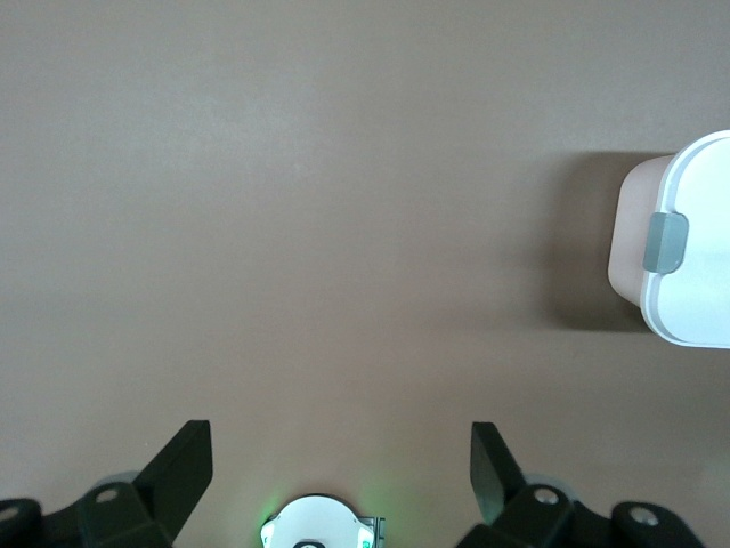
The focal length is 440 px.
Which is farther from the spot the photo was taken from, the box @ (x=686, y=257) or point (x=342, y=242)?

Point (x=342, y=242)

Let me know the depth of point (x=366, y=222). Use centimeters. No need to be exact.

About 63 cm

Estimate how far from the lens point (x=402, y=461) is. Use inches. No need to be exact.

About 28 in

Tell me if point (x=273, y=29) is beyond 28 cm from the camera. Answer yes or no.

Yes

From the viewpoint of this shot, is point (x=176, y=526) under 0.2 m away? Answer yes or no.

Yes

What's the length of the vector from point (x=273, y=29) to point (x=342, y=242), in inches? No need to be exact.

About 12 in

